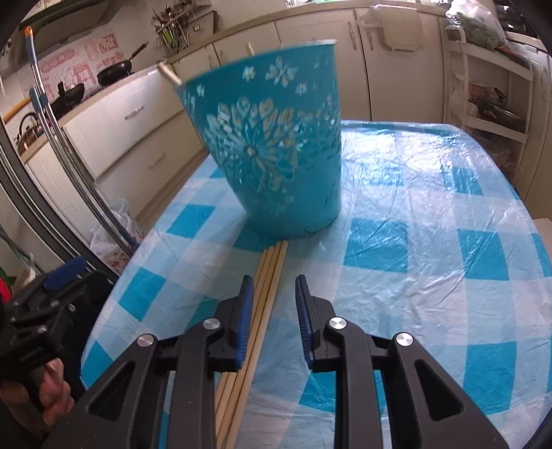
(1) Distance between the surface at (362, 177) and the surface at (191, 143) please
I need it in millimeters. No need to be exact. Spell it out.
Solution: One thousand three hundred seventy-seven millimetres
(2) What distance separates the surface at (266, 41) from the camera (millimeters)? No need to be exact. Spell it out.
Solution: Seven hundred seventy millimetres
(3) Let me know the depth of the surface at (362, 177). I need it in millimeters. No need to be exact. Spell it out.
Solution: Two hundred forty-two millimetres
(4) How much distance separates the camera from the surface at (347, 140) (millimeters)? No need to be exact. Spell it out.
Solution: Three hundred eight millimetres
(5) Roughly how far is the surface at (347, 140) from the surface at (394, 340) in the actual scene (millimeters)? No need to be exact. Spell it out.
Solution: Three hundred seven millimetres
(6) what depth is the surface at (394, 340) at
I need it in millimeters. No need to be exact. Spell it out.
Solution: Sixty-three millimetres
